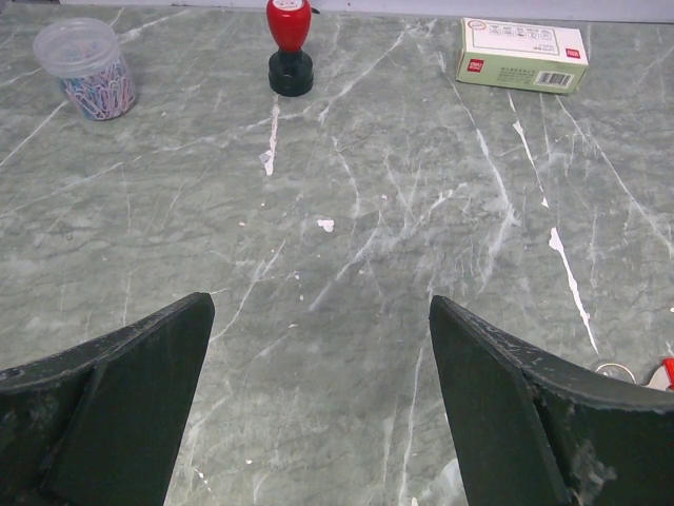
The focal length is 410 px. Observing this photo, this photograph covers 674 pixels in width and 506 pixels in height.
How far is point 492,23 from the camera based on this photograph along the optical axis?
1.278ft

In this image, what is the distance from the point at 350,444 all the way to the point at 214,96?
0.309 meters

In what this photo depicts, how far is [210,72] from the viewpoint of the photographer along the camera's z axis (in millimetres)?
386

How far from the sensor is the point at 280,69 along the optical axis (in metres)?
0.361

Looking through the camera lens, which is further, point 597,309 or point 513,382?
point 597,309

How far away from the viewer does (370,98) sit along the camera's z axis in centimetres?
38.1

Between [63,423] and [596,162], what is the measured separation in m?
0.415

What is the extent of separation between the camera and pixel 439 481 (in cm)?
23.4

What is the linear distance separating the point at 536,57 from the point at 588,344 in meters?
0.255

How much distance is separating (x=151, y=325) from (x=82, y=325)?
0.659 feet

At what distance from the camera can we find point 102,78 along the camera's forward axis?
0.324m

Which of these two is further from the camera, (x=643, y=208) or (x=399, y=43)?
(x=399, y=43)

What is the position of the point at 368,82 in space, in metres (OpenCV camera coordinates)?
(0.031, -0.165, 0.392)

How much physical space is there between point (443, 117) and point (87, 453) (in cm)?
37.0

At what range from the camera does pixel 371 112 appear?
37.2 cm

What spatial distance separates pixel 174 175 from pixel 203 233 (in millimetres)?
62

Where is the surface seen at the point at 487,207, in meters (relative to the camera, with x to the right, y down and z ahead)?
(0.121, -0.039, 0.330)

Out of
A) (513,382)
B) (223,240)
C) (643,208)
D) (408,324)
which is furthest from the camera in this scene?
(643,208)

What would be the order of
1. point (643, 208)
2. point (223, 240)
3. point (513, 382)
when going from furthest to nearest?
point (643, 208) > point (223, 240) > point (513, 382)

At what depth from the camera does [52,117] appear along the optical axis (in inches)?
13.72

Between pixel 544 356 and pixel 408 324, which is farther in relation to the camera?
pixel 408 324

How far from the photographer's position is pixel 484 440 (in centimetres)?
10.1

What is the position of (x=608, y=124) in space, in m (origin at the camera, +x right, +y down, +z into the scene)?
(0.256, -0.123, 0.384)
